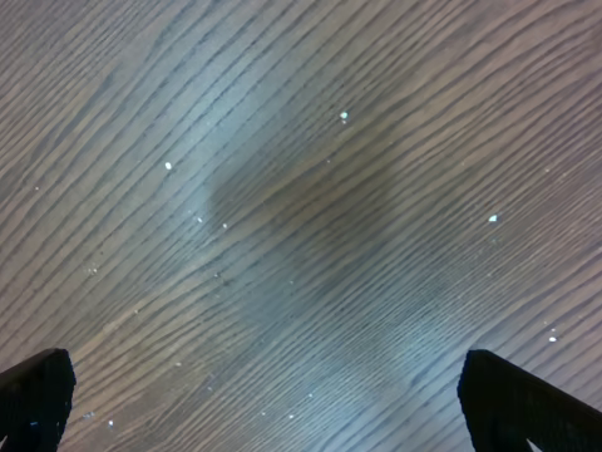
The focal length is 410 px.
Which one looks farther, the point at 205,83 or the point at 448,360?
the point at 448,360

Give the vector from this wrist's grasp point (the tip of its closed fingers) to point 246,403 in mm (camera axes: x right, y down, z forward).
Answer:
(-30, 93, 196)

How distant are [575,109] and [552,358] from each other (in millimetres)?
167

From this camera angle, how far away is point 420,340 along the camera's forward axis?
0.954ft

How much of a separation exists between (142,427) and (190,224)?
0.158 m

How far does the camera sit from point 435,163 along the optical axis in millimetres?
268

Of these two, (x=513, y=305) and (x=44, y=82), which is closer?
(x=44, y=82)

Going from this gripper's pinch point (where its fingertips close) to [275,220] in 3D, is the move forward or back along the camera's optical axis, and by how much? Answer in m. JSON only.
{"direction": "forward", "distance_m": 0.173}

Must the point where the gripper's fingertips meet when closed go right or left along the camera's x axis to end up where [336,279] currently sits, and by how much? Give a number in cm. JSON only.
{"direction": "right", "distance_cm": 3.3}

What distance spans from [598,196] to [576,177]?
2.0cm

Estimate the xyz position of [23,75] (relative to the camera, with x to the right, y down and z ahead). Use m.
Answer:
(-0.174, -0.094, 0.237)

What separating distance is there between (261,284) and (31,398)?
0.201 m

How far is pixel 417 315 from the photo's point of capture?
28.7 centimetres

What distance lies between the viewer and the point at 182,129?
25.1 cm

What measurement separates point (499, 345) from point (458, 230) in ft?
0.292

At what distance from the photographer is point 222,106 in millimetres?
251

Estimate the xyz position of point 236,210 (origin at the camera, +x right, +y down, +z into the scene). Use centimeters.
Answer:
(-4.3, -1.0, 26.4)

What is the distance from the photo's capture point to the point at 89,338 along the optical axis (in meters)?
0.272

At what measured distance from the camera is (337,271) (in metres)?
0.277

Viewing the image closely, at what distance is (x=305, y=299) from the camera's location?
0.279 meters

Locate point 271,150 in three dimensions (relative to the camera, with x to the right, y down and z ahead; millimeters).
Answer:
(-19, -48, 258)

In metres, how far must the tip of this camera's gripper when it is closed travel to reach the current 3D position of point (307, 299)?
0.186

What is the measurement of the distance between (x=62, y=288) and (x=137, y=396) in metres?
0.094

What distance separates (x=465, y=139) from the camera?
267 mm

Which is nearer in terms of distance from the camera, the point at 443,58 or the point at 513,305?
the point at 443,58

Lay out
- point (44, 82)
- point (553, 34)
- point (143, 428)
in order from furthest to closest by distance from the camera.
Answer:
point (143, 428), point (553, 34), point (44, 82)

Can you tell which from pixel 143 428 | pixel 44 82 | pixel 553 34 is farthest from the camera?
pixel 143 428
